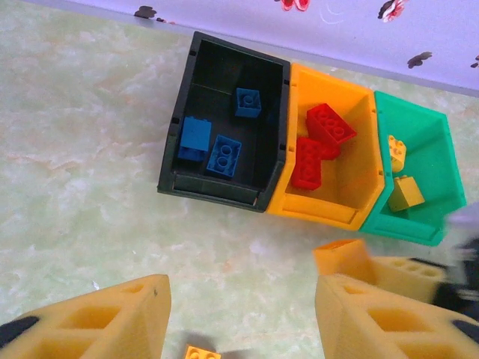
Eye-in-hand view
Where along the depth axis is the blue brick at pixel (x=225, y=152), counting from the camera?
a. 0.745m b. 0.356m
b. 0.356m
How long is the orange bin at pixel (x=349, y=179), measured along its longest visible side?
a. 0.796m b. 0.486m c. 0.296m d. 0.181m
d. 0.181m
